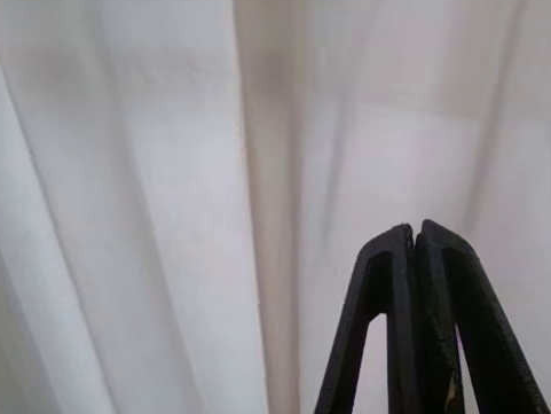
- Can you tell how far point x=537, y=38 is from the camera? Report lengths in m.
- 0.612 m.
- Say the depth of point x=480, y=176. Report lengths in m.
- Maybe 0.698 m.
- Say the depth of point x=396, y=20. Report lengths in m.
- About 0.593 m.
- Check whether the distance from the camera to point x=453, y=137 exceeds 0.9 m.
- No.
